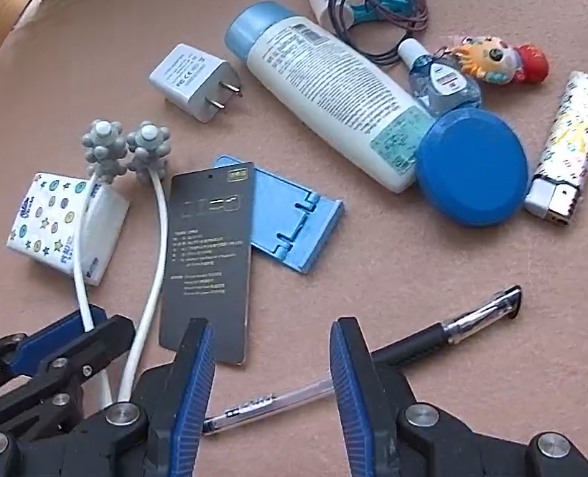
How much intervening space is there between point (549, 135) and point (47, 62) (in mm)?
417

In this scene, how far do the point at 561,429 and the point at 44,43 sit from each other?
51.9 centimetres

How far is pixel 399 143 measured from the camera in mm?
184

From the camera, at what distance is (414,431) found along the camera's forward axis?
7.5 centimetres

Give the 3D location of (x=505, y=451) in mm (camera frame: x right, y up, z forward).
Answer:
(42, -42, 72)

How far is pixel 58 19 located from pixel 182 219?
342 mm

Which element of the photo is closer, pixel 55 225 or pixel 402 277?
pixel 402 277

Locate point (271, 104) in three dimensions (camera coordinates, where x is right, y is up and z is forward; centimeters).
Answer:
(-1.2, 7.5, 24.0)

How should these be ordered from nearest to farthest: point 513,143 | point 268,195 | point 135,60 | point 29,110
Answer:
point 513,143 → point 268,195 → point 135,60 → point 29,110

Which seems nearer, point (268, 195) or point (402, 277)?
point (402, 277)

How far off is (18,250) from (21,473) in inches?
8.11

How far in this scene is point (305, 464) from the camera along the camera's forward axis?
16.7 cm

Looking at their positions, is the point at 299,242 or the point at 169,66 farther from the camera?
the point at 169,66

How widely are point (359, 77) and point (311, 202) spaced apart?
0.209 ft

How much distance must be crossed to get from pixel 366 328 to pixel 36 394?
0.134 meters

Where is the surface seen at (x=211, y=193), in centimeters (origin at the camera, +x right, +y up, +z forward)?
(-4.2, 2.3, 22.4)

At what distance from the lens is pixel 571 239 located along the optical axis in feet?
0.534

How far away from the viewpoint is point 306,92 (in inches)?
8.02

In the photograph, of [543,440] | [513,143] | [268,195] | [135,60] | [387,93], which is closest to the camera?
[543,440]

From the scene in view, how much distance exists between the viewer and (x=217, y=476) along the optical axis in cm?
17.5

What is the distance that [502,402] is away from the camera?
0.151m

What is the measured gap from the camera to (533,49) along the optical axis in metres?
0.183

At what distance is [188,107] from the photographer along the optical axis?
237mm
